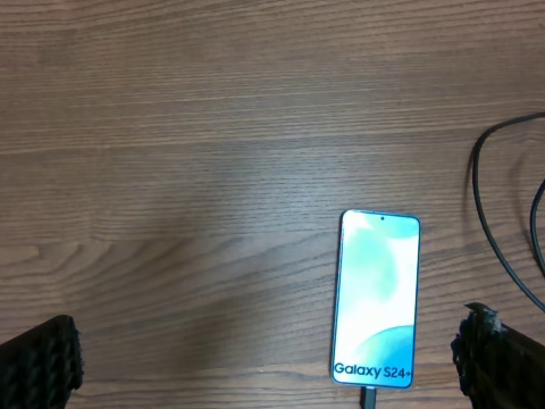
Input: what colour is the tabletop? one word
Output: Brown
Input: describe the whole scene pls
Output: A wood-grain surface seen from above, with a lit Galaxy S24+ phone right of centre and something plugged into its bottom edge. A black cable curves in from the right side. The dark textured gripper fingers show at the lower left and lower right.
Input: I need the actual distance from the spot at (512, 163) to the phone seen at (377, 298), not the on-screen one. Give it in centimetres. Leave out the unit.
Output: 20
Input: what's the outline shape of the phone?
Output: rectangle with rounded corners
